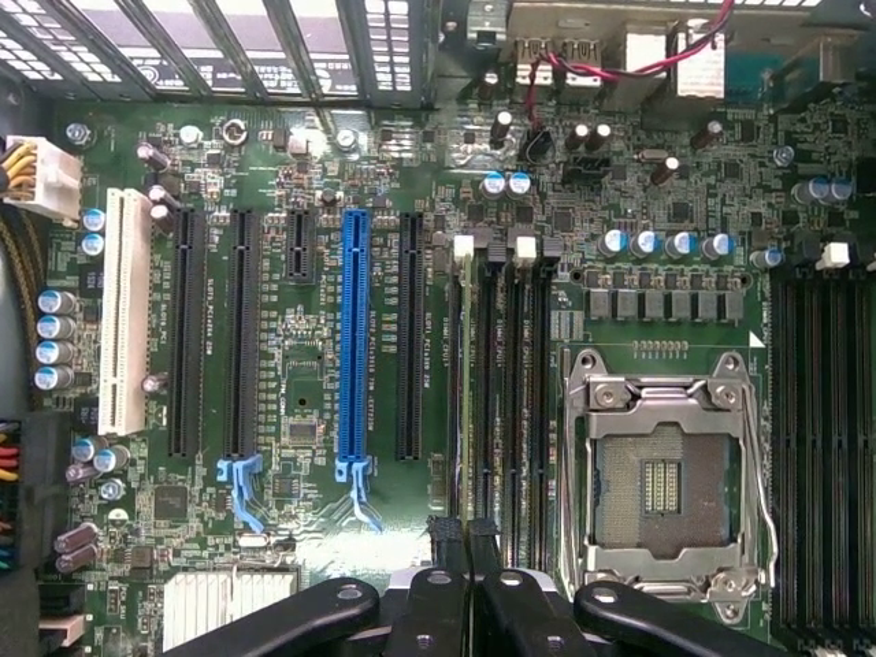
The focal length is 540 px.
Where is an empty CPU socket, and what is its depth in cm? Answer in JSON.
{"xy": [664, 472], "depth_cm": 20.2}
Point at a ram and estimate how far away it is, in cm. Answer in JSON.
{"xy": [466, 397], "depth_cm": 19.8}
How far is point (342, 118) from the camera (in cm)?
20.5
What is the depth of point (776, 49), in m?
0.194
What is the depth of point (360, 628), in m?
0.088
